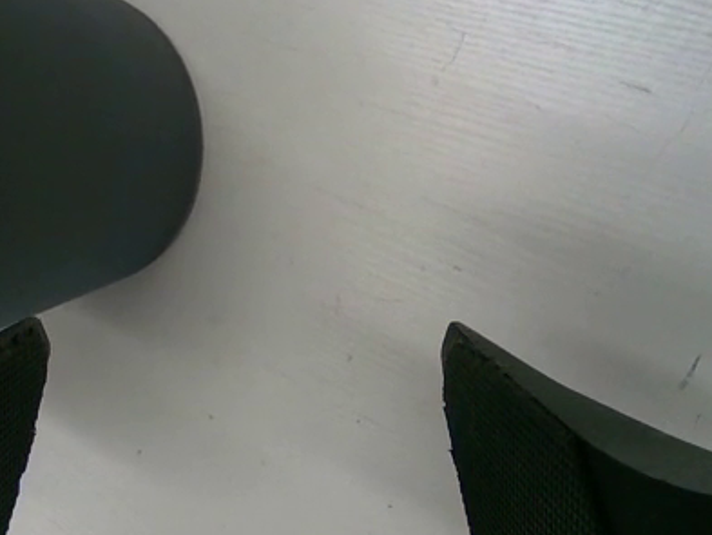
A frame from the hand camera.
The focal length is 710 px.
What's the distance from my viewpoint to the surface at [705, 408] (centimetres)? A rough figure will do. Tell me briefly.
Answer: The range from the camera to the surface at [705, 408] is 29 centimetres.
distance from camera to the surface at [76, 107] (centimetres)? A rough figure will do. Tell me briefly.
Answer: The surface at [76, 107] is at a depth of 26 centimetres.
How far does the camera sit from the surface at [491, 149] (centimetres)? A rough figure will do. Tell me briefly.
Answer: Looking through the camera, the surface at [491, 149] is about 30 centimetres away.
